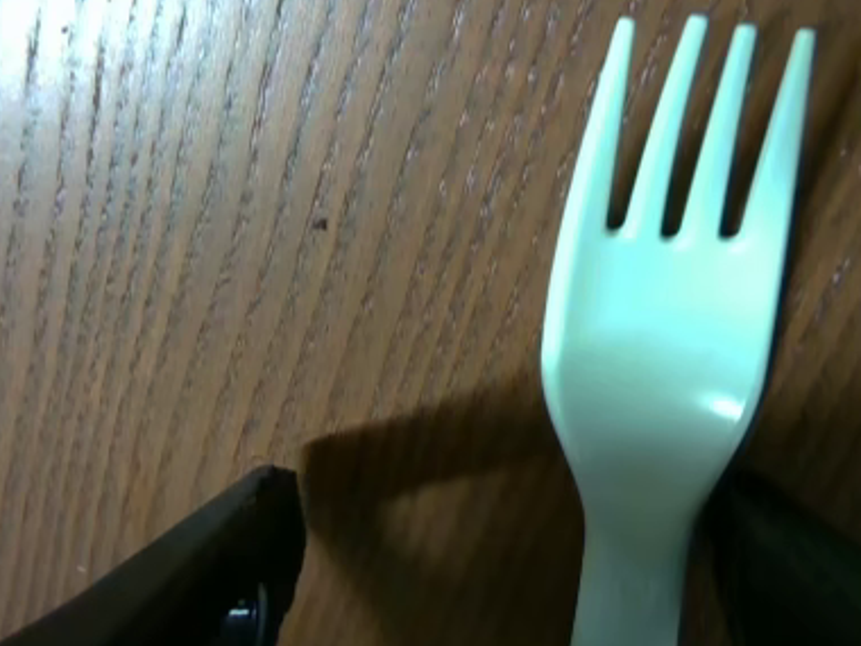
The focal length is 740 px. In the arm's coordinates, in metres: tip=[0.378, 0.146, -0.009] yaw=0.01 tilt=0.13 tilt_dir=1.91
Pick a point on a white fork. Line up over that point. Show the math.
White fork: at (660, 302)
Going straight down, the gripper lands at: (491, 495)
Gap right in the image ≈ 0.019 m
Gap up in the image ≈ 0.030 m
Image right, in the arm's axes = (cos(yaw), sin(yaw)) = (cos(0.01), sin(0.01)) = (1.000, 0.010)
Image up, in the arm's axes = (-sin(yaw), cos(yaw)) = (-0.010, 1.000)
Move = gap right × image right + gap up × image up = 0.019 × (1.000, 0.010) + 0.030 × (-0.010, 1.000) = (0.019, 0.030) m
Target = tip + move = (0.378, 0.146) + (0.019, 0.030) = (0.397, 0.176) m
Distance to move = √(0.019² + 0.030²) = 0.036 m
Lined up already (within 0.02 m)? 0.036 ≥ 0.02, so no
